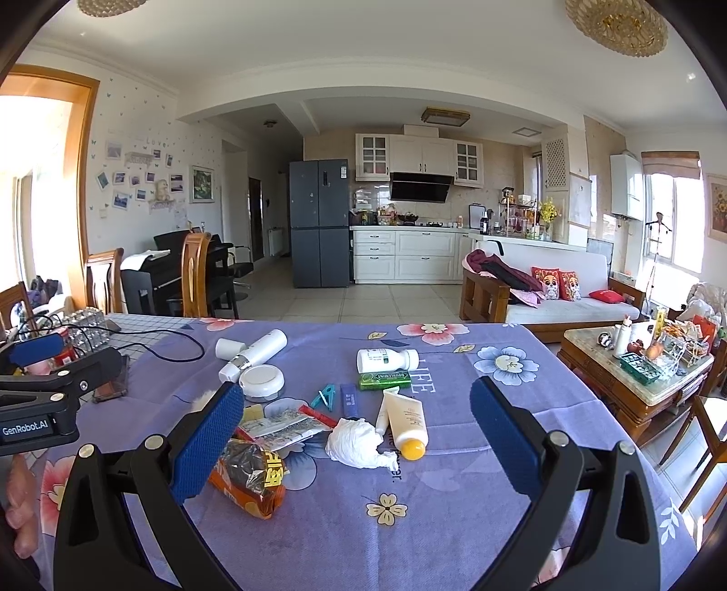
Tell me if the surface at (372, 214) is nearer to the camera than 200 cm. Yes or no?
no

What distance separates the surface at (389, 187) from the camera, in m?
3.91

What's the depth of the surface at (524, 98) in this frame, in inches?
77

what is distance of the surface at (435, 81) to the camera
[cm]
197

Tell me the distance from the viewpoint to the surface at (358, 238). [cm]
377

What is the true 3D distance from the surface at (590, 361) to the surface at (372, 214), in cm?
338

